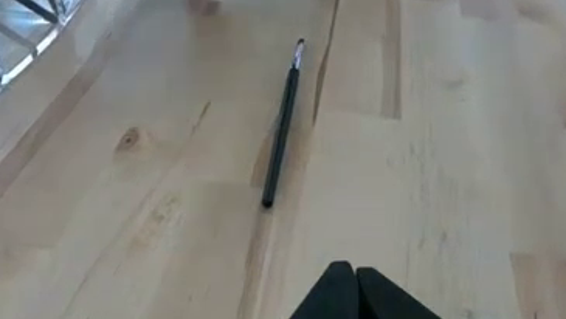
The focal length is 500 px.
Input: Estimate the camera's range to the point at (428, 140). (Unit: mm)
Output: 246 mm or so.
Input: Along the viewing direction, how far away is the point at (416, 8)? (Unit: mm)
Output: Approximately 359 mm.
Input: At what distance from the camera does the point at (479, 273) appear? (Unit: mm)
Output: 186 mm, roughly.
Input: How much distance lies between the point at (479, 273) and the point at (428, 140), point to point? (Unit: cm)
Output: approx 8.1 cm
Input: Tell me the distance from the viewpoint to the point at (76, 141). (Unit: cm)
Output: Roughly 23.6 cm from the viewpoint.
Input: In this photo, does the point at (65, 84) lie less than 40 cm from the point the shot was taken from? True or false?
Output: true
